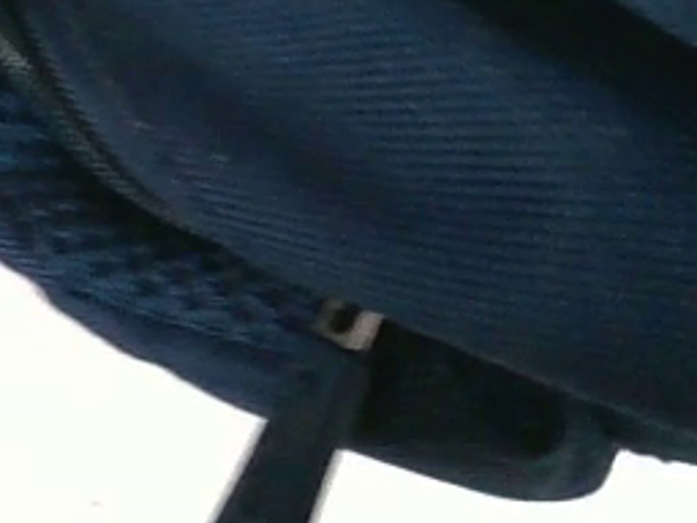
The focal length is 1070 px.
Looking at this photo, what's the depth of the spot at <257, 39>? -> ~9.3 cm
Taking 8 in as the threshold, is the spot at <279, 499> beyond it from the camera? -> no
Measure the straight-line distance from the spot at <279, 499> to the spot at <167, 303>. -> ~2.6 cm
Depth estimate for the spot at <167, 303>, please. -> ~10.9 cm
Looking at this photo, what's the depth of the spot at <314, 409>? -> ~9.8 cm
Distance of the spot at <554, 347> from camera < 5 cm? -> no
